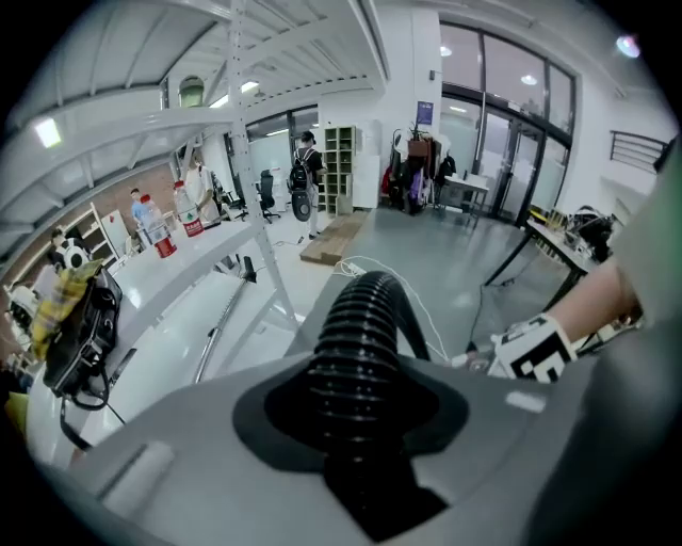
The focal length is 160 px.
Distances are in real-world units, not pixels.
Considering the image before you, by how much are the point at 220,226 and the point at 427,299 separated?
140.9 centimetres

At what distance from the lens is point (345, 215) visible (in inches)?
117.72

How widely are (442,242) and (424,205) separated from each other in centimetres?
130.6

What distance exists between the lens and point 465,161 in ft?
7.786

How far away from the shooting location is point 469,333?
92.4 cm

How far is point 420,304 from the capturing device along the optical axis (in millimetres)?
1152

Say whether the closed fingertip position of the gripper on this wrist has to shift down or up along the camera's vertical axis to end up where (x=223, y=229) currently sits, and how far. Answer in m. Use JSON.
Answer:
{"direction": "up", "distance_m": 0.228}

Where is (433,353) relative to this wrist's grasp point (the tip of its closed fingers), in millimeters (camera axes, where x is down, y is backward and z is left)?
(442, -743, -532)

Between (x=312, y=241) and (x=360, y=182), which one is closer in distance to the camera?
(x=312, y=241)

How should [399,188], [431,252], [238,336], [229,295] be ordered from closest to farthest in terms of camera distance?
[238,336] < [229,295] < [431,252] < [399,188]

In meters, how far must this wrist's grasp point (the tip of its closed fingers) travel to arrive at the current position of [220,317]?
0.792

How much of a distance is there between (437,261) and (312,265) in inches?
57.70

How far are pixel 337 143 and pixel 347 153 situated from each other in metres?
0.263

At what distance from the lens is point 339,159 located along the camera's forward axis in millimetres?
2631

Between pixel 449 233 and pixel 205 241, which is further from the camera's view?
pixel 449 233

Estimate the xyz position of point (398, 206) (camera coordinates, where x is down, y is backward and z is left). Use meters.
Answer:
(-1.318, -2.956, -1.045)

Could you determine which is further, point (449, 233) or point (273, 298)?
point (449, 233)

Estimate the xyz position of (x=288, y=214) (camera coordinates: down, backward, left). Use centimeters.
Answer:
(-139.0, -359.4, 135.9)

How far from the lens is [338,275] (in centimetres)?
142.1

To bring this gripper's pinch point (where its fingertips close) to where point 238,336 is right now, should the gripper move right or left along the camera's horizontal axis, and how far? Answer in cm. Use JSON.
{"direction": "left", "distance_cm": 46.0}

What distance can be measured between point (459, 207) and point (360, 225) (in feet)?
7.482

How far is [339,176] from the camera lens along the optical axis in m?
2.811

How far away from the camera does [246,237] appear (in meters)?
0.547

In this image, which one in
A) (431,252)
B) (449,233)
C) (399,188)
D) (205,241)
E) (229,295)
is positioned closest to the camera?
(205,241)

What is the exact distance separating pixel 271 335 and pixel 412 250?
65.17 inches

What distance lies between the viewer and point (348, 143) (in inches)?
97.31

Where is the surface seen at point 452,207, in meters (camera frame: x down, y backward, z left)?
(-1.396, -2.905, -2.278)
